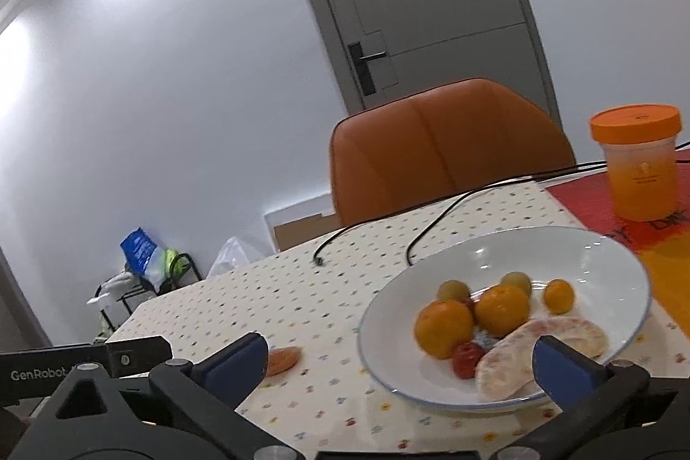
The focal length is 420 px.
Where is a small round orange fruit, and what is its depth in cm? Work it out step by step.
Location: (443, 326)
Endpoints: (419, 346), (467, 308)
Span in the image = √((467 - 419)² + (346 - 308)²) = 61 px
Real span ≈ 4.2 cm
Depth = focal length × real span / span in the image = 420 × 4.2 / 61 = 28.9 cm
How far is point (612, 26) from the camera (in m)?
0.99
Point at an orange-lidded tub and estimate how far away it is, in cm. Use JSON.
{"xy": [637, 136], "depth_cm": 33.6}
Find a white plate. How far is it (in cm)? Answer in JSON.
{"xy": [609, 281], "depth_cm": 27.4}
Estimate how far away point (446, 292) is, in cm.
33.2
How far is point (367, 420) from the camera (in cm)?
26.0
